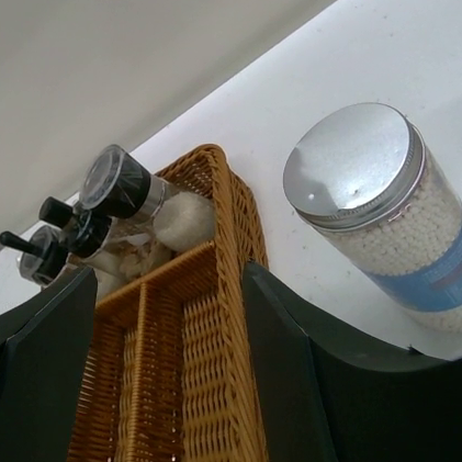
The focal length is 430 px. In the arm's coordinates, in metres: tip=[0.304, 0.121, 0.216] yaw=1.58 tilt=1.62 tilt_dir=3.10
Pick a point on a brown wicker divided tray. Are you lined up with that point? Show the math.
Brown wicker divided tray: at (170, 403)
Going straight down, the gripper lands at: (407, 416)
Offset right in the picture ~ -0.172 m
Offset up in the picture ~ 0.048 m
Picture right, in the arm's axes = (cos(yaw), sin(yaw)) = (cos(1.58), sin(1.58)) = (-0.009, 1.000)
Picture up, in the arm's axes = (-sin(yaw), cos(yaw)) = (-1.000, -0.009)
Move = offset right * picture right + offset up * picture up = -0.172 * (-0.009, 1.000) + 0.048 * (-1.000, -0.009) = (-0.046, -0.172) m
New position = tip + move = (0.304, 0.121) + (-0.046, -0.172) = (0.258, -0.051) m
Length of the move = sqrt((-0.046)**2 + (-0.172)**2) = 0.178 m
Lined up (within 0.02 m)? 0.178 >= 0.02, so no
